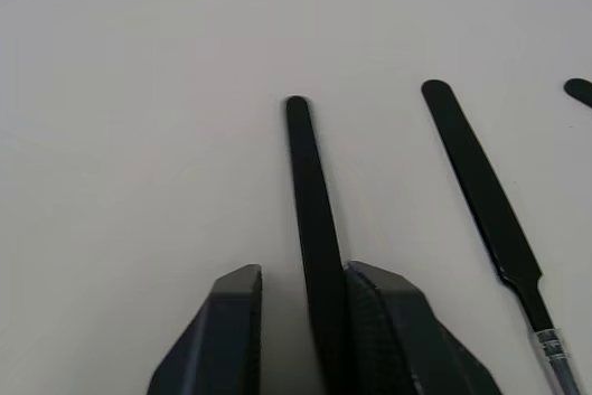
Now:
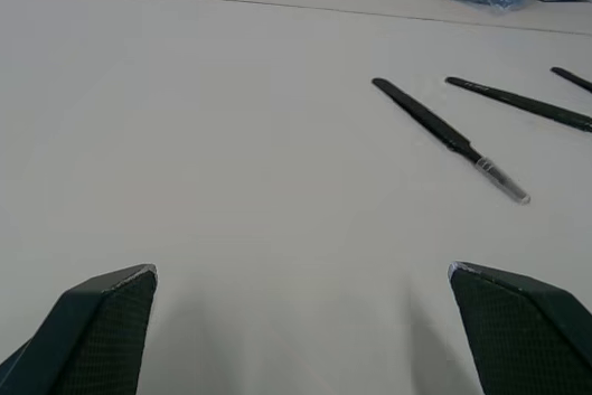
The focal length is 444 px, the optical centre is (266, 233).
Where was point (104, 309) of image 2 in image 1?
on the gripper
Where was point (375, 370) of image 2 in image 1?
out of view
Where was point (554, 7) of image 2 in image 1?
out of view
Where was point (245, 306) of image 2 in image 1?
out of view
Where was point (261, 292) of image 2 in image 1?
out of view
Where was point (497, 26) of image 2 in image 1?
out of view
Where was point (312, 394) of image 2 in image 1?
out of view
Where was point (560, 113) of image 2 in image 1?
out of view
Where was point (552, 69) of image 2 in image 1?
out of view
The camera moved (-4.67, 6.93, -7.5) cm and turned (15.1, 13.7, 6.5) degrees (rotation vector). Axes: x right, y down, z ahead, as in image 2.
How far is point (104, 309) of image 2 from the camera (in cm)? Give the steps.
Same point in image 1: it moves with the camera, so can't triangulate
Depth by eye ≈ 7.1 cm
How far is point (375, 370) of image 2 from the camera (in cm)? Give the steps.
Same point in image 1: out of view, so can't triangulate
Depth by eye ≈ 11.3 cm
